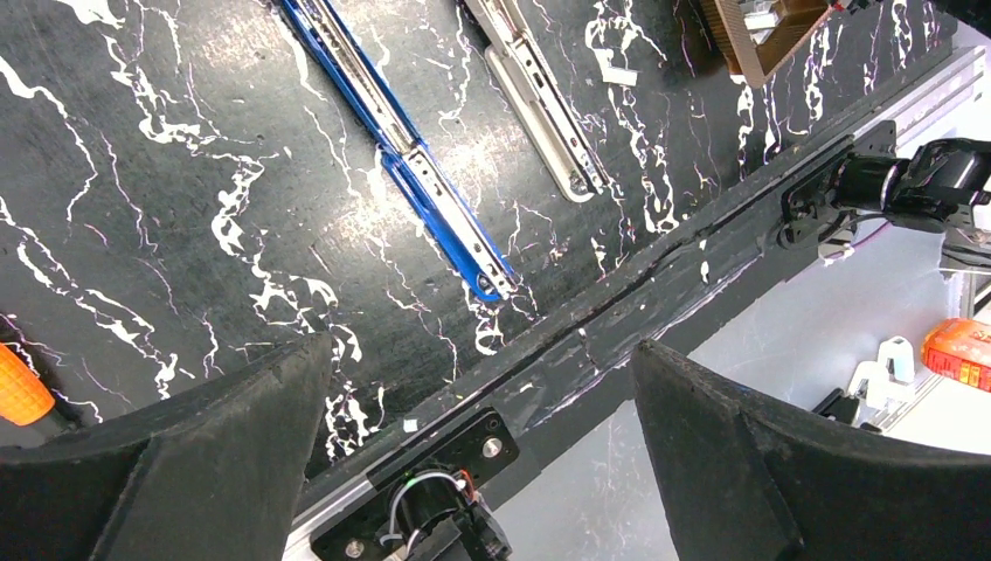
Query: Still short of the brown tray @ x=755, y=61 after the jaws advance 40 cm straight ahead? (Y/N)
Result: N
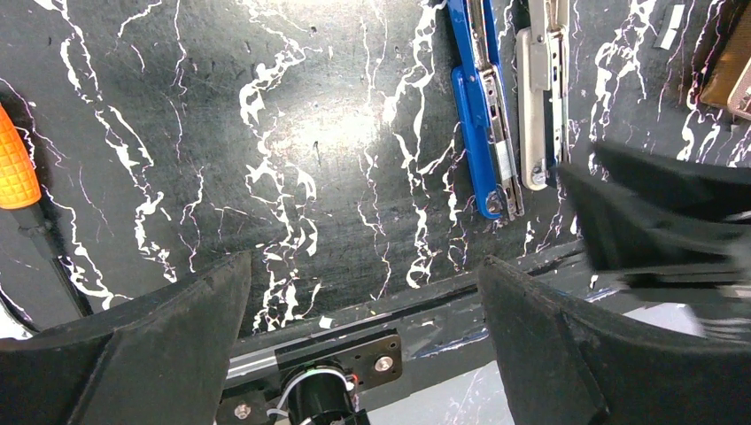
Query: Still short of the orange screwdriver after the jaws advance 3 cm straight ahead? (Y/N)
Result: Y
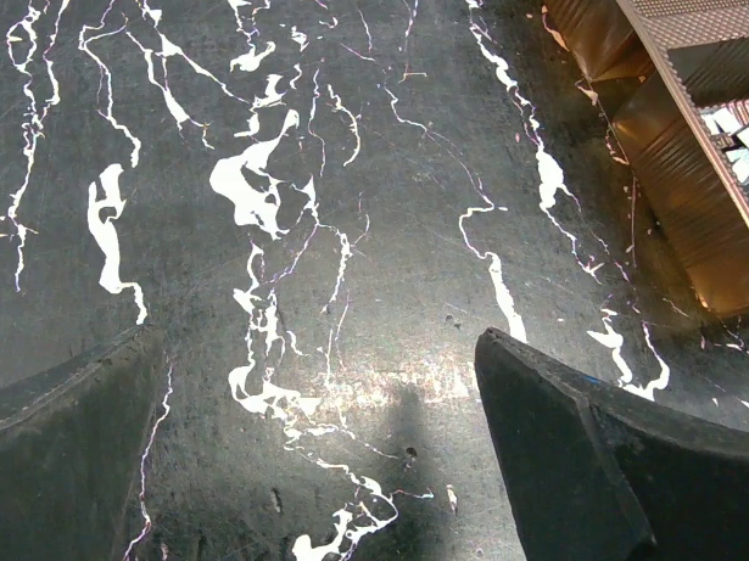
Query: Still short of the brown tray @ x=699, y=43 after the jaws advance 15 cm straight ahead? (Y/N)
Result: N
